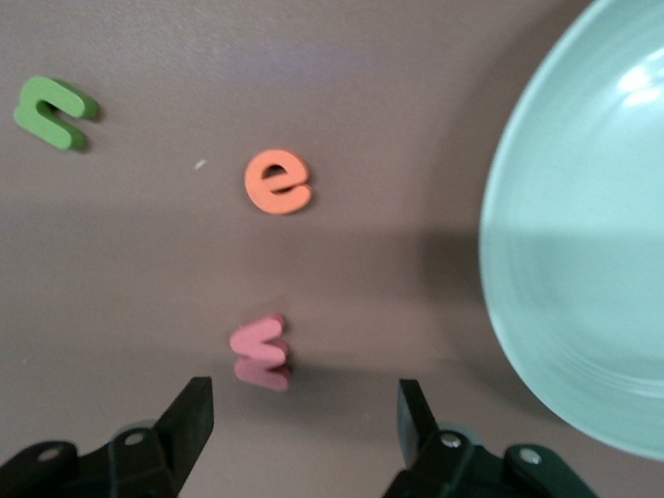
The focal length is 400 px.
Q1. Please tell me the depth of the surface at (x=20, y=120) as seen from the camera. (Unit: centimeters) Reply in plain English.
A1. It's 15.9 centimetres away.

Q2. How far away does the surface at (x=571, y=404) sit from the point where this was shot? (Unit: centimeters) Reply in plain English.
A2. It's 16.7 centimetres away.

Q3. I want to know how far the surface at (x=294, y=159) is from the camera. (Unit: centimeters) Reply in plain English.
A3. The depth is 15.9 centimetres.

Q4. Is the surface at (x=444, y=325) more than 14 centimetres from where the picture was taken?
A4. Yes.

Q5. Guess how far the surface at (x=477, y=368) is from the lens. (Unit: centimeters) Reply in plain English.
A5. Roughly 18.4 centimetres.

